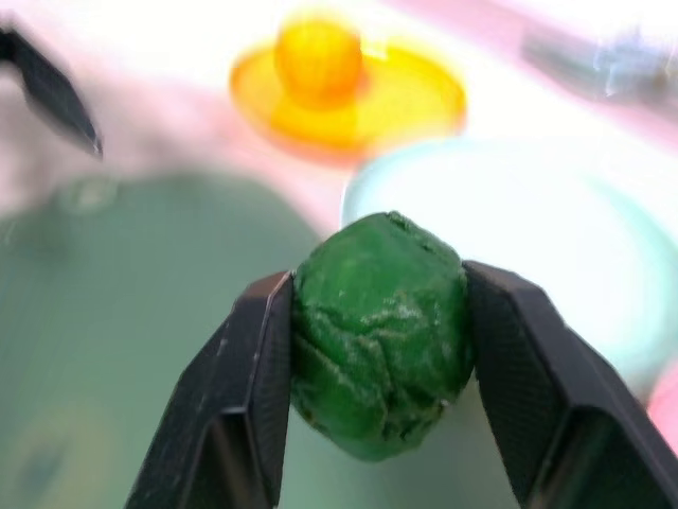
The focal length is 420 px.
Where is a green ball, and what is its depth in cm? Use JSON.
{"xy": [382, 349], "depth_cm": 7.7}
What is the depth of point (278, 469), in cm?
7.0
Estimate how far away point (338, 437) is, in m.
0.082
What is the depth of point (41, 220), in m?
0.236
